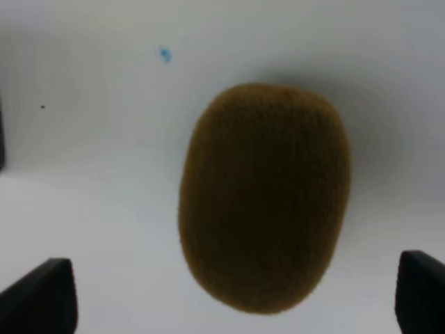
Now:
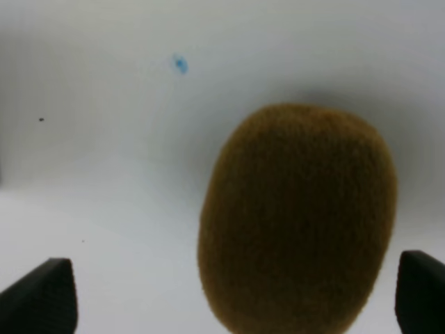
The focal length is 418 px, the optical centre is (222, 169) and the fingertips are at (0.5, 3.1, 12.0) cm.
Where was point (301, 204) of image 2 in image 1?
[261, 168]
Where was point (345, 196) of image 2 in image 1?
[297, 158]
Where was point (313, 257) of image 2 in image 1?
[273, 216]
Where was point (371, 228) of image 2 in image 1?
[322, 188]
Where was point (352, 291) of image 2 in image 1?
[310, 248]
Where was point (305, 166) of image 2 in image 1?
[264, 133]
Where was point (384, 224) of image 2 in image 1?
[336, 186]
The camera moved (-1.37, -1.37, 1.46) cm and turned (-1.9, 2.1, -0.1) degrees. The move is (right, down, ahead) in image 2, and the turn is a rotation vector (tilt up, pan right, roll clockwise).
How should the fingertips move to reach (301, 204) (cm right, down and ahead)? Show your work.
Match in image 1: (261, 168)
Lens distortion: small
With the camera's turn undone = (261, 168) rotated by (1.9, -2.1, 0.1) degrees = (246, 154)
Shift in x = 246 - 301 = -55 px
Pixels from centre = 246 - 222 = 24 px
Depth = (focal length · move right - pixels from centre · move ahead) / shift = (418 · (-1.37) - 24 · 1.46) / (-55) = (-572.66 - 35.04) / (-55) = -607.7 / (-55) = 11.0 cm
Right of the camera = (x - centre x) · depth / focal length = (301 - 222) · 11.0 / 418 = 2.1 cm
Down from the camera = (y - centre y) · depth / focal length = (204 - 169) · 11.0 / 418 = 0.9 cm
From the fingertips = (right, down, depth) - fingertips = (2.1, 0.9, 11.0) - (0.5, 3.1, 12.0) = (1.6, -2.2, -1.0) cm
Would the fingertips close on that exact spot? no
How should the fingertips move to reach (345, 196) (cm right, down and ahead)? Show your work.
Match in image 1: (297, 158)
Lens distortion: small
With the camera's turn undone = (297, 158) rotated by (1.9, -2.1, 0.1) degrees = (281, 144)
Shift in x = 281 - 345 = -64 px
Pixels from centre = 281 - 222 = 59 px
Depth = (focal length · move right - pixels from centre · move ahead) / shift = (418 · (-1.37) - 59 · 1.46) / (-64) = (-572.66 - 86.14) / (-64) = -658.8 / (-64) = 10.3 cm
Right of the camera = (x - centre x) · depth / focal length = (345 - 222) · 10.3 / 418 = 3.0 cm
Down from the camera = (y - centre y) · depth / focal length = (196 - 169) · 10.3 / 418 = 0.7 cm
From the fingertips = (right, down, depth) - fingertips = (3.0, 0.7, 10.3) - (0.5, 3.1, 12.0) = (2.5, -2.4, -1.7) cm
Would the fingertips close on that exact spot? no
